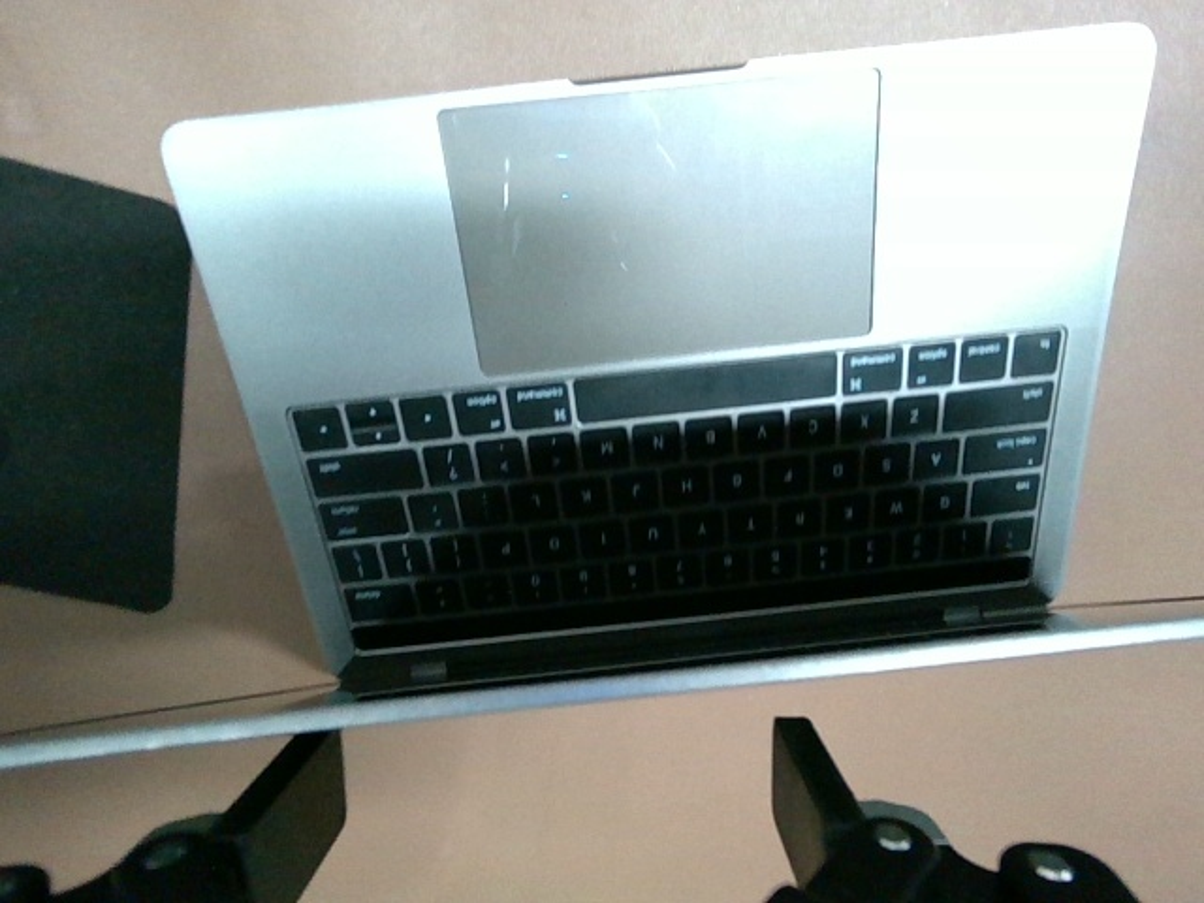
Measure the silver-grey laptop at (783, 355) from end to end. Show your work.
True span ≈ 30.0 cm
Edge pixels: (250, 414), (1104, 321)
Span in the image = √((1104 - 250)² + (414 - 321)²) = 859 px
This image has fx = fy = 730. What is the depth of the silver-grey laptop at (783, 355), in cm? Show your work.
Depth = focal length × true span / span in the image = 730 × 30.0 / 859 = 25.5 cm
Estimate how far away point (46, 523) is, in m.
0.28
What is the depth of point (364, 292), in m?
0.24
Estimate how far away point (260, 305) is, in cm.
23.9
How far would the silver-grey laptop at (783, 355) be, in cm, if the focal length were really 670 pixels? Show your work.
Depth = focal length × true span / span in the image = 670 × 30.0 / 859 = 23.4 cm
